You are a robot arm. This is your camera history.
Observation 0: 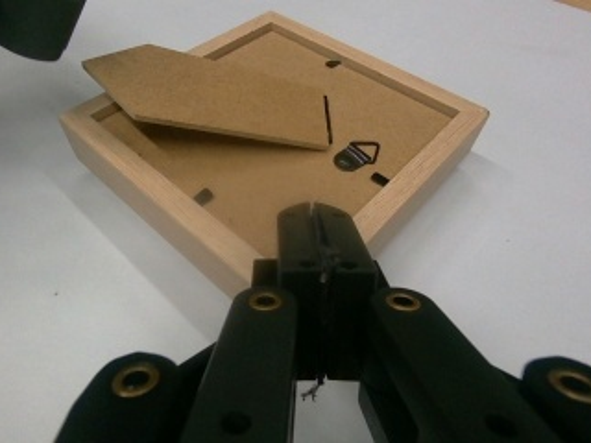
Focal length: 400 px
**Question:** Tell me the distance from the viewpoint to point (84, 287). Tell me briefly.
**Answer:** Relative to the camera, point (84, 287) sits at a depth of 0.137 metres.

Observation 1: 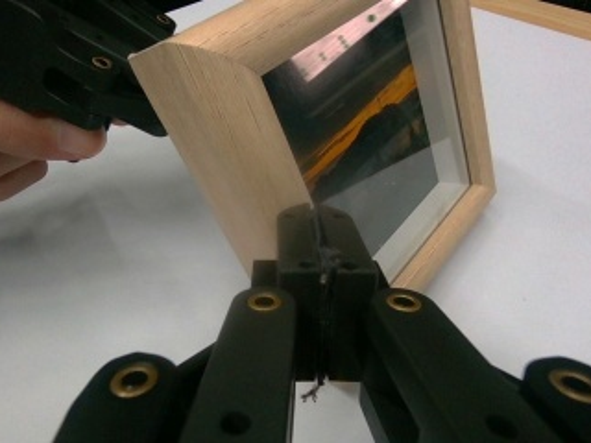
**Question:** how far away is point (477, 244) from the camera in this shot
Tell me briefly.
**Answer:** In camera coordinates, point (477, 244) has a depth of 0.191 metres.

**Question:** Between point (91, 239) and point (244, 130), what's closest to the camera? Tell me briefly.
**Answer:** Measured from the camera, the closer of point (91, 239) and point (244, 130) is point (244, 130).

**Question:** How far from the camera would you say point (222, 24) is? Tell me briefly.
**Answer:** The depth of point (222, 24) is 0.087 metres.

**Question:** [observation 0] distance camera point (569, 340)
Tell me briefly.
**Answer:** The estimated depth of point (569, 340) from the camera is 0.138 metres.

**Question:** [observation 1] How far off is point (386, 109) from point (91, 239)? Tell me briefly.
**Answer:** The segment joining point (91, 239) and point (386, 109) has a length of 0.160 metres.

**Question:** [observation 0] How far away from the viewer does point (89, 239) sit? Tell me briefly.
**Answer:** From the lens, point (89, 239) is about 0.150 metres away.

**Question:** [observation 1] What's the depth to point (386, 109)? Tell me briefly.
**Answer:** From the lens, point (386, 109) is about 0.153 metres away.

